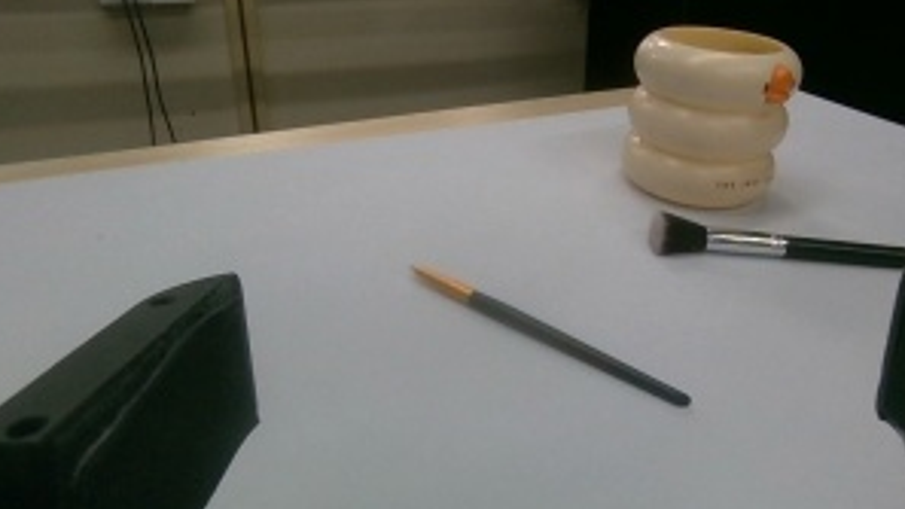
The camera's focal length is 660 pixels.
Q1. If a vertical line is drawn on the image halfway between the cream ringed cup at pixel column 711, row 117 and the thin pencil-like brush at pixel column 550, row 333, is the cream ringed cup at pixel column 711, row 117 to its left or right?
a: right
b: left
A1. a

Q2. Of the two sideways gaps around the black makeup brush at pixel column 775, row 245, is the gap to the left border the smaller one?
a: no
b: yes
A2. a

Q3. If the arm on the image's left takes whichever of the two is further left, which does it take, the black makeup brush at pixel column 775, row 245 or the thin pencil-like brush at pixel column 550, row 333?
a: the black makeup brush
b: the thin pencil-like brush
A3. b

